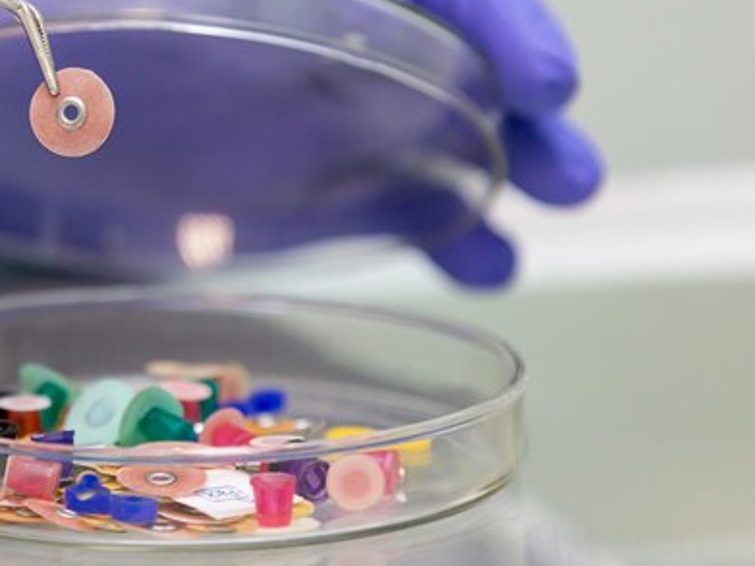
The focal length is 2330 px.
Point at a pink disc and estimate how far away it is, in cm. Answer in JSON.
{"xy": [78, 114], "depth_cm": 29.7}
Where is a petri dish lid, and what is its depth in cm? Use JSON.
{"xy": [194, 116], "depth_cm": 41.7}
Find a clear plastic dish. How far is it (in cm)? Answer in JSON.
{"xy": [279, 348], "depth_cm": 37.5}
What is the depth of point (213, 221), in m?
0.436
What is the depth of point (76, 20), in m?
0.324
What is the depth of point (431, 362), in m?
0.355
